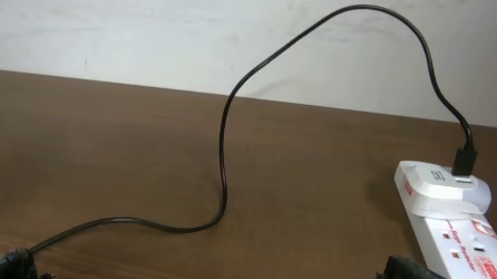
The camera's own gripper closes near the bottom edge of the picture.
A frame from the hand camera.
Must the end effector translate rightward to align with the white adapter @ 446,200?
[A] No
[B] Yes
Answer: B
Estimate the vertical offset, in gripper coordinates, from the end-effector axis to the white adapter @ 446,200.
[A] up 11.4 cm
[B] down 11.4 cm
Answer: B
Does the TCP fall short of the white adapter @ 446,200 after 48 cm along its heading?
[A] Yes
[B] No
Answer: B
